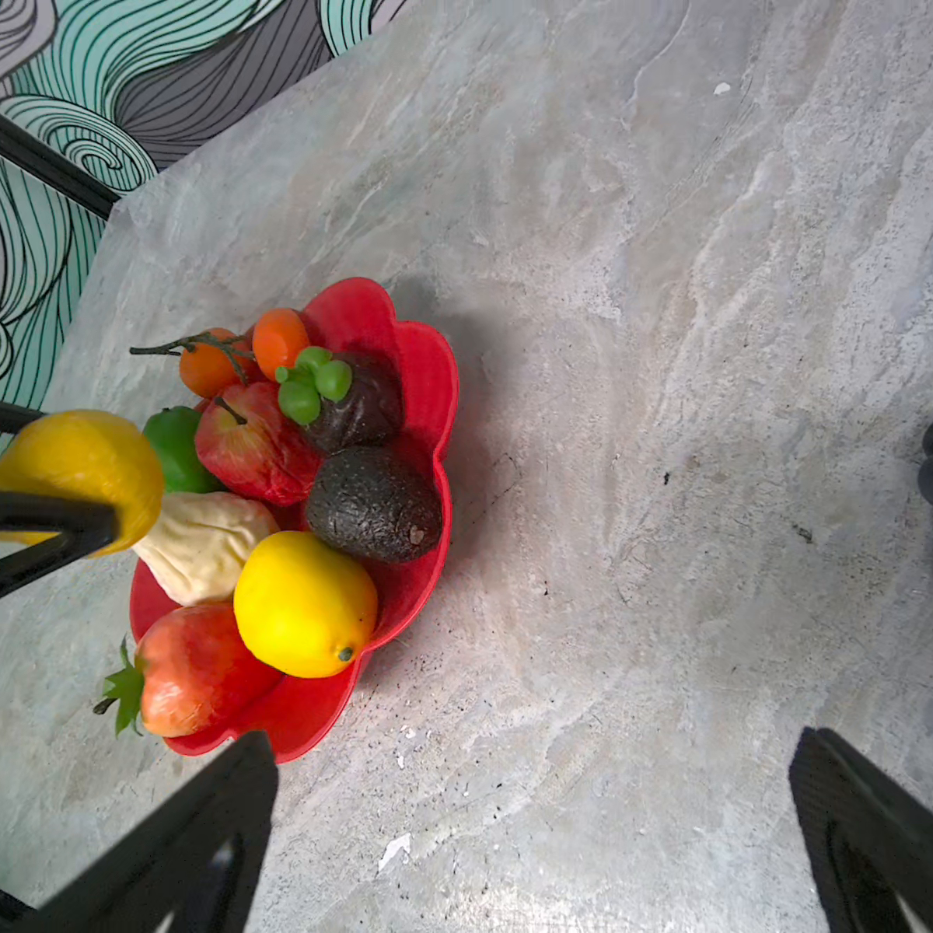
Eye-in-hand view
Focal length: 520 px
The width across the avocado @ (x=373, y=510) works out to 7 centimetres.
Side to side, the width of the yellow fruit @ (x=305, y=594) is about 7 centimetres.
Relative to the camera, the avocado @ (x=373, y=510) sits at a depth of 25 centimetres.
